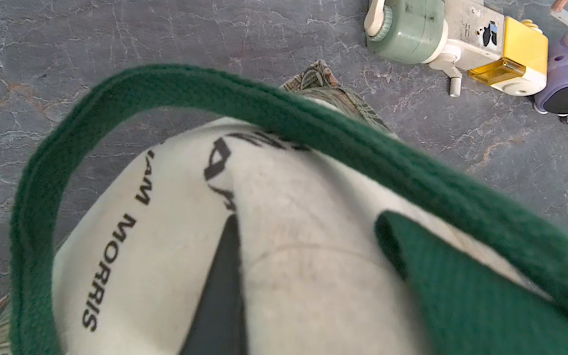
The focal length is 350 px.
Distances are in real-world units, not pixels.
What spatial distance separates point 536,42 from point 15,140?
52.8cm

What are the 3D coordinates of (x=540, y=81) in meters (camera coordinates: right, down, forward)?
(0.294, -0.105, 0.421)

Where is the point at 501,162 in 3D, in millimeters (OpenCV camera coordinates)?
(247, -18, 425)

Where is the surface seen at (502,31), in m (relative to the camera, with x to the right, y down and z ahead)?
(0.235, -0.149, 0.388)

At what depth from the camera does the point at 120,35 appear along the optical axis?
273mm

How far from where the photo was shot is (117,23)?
27.4cm

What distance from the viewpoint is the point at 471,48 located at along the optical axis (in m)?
0.368

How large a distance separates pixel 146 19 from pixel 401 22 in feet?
0.769

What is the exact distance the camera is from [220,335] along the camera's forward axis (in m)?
0.065

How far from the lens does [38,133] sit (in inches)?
9.74

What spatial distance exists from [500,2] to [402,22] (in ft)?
0.761

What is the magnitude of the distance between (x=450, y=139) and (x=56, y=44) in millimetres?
388

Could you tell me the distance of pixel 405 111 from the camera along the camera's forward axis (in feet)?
1.229

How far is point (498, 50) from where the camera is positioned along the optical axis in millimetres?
384

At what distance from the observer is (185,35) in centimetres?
29.3

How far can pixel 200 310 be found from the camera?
0.224 feet
